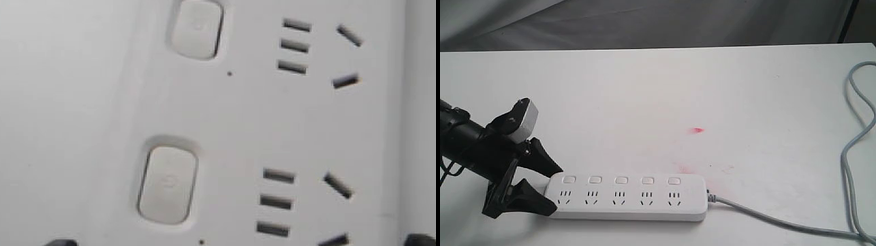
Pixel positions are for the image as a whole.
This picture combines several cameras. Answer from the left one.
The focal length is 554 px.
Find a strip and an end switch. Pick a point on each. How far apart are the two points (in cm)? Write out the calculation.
Strip: pixel (259, 130), depth: about 13.2 cm
End switch: pixel (167, 183), depth: about 12.3 cm
Difference across the image: about 2.4 cm
Depth difference = 13.2 - 12.3 = 0.9 cm
Distance = sqrt(difference across the image^2 + depth difference^2) = sqrt(2.4^2 + 0.9^2) = 2.6 cm
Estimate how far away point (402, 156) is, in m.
0.172
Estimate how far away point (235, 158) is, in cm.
12.8
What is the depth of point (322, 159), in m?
0.132
